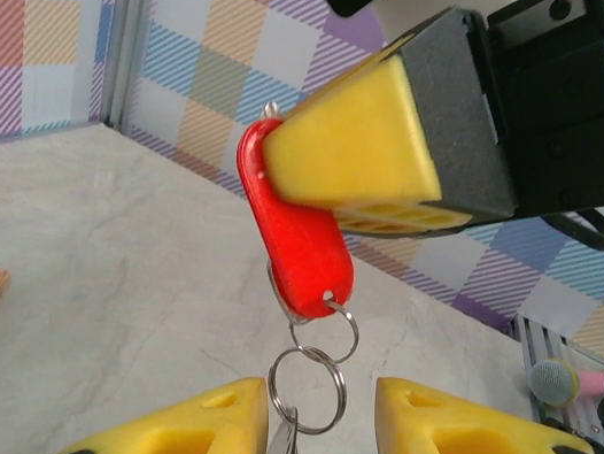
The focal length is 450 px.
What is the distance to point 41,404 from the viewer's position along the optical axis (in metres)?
0.312

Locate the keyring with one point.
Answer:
(301, 248)

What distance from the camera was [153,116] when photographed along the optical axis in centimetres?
78.1

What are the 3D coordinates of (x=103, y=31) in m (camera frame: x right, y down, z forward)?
(-0.304, -0.300, 0.702)

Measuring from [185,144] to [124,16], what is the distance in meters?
0.211

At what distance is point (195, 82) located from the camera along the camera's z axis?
0.734 metres

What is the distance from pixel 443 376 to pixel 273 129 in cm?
45.9

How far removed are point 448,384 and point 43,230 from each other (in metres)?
0.453

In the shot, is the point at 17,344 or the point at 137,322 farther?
the point at 137,322

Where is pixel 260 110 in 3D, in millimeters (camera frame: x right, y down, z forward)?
(-65, -182, 713)

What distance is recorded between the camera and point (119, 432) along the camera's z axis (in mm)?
69

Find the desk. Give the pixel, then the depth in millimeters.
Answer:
(94, 254), 459 millimeters

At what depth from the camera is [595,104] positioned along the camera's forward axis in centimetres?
12.0

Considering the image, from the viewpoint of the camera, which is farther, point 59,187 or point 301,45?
point 301,45

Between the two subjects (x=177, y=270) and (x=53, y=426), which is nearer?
(x=53, y=426)

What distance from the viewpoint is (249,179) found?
0.099 metres

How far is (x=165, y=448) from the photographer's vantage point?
0.237ft

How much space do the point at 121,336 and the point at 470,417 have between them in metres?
0.367

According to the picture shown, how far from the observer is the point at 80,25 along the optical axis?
2.162 ft
